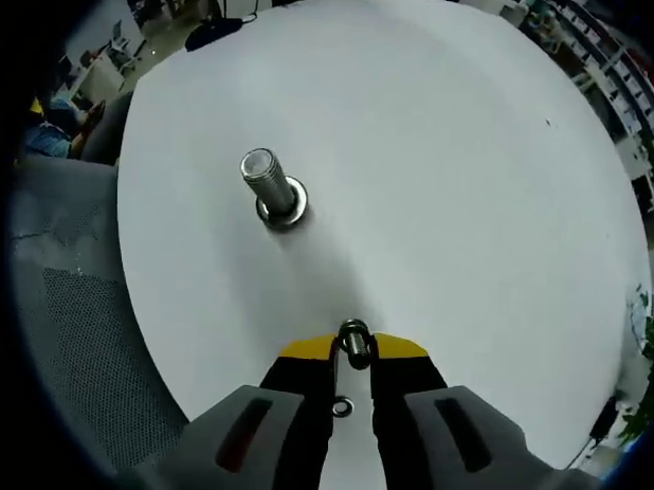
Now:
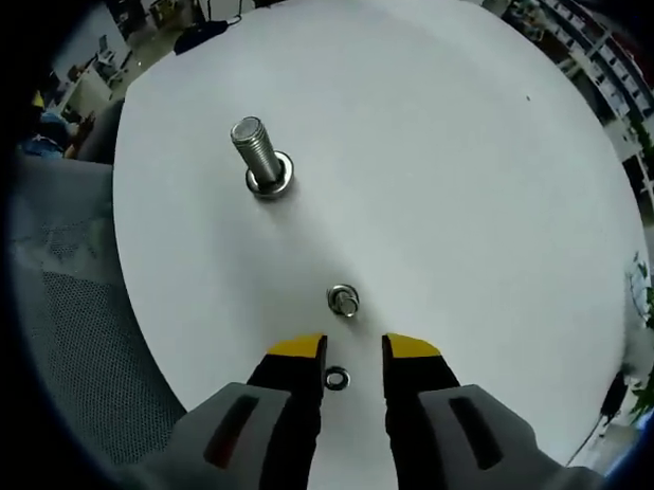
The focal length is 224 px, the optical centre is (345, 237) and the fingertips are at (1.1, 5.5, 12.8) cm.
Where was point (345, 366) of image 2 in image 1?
[350, 396]
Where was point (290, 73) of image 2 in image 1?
[304, 80]
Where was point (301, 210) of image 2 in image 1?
[314, 239]
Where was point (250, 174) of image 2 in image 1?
[260, 202]
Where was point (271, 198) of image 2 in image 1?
[283, 228]
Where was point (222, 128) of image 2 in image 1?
[230, 138]
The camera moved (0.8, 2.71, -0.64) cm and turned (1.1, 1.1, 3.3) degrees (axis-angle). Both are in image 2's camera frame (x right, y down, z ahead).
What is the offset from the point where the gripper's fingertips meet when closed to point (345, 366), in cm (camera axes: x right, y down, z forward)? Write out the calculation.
In image 1: (350, 396)
Lens distortion: too large to triangulate
Depth by eye ≈ 13.8 cm
Right of the camera ≈ 0.0 cm
Down from the camera ≈ 9.0 cm
Offset = (right, down, depth) - fingertips = (0.0, 9.0, 13.8) - (1.1, 5.5, 12.8) = (-1.1, 3.5, 1.0) cm
If I closed now, would that point be between the fingertips? no
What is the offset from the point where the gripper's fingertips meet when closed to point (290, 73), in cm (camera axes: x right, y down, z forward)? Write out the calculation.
In image 1: (304, 80)
Lens distortion: too large to triangulate
Depth by eye ≈ 19.4 cm
Right of the camera ≈ -6.1 cm
Down from the camera ≈ -18.2 cm
Offset = (right, down, depth) - fingertips = (-6.1, -18.2, 19.4) - (1.1, 5.5, 12.8) = (-7.2, -23.7, 6.6) cm
If I closed now, would that point be between the fingertips? no
